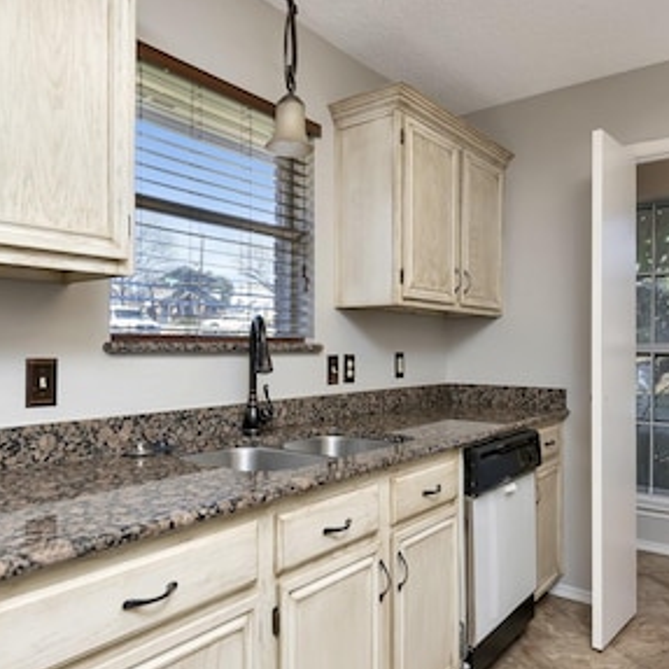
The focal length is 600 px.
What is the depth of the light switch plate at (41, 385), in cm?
157.8
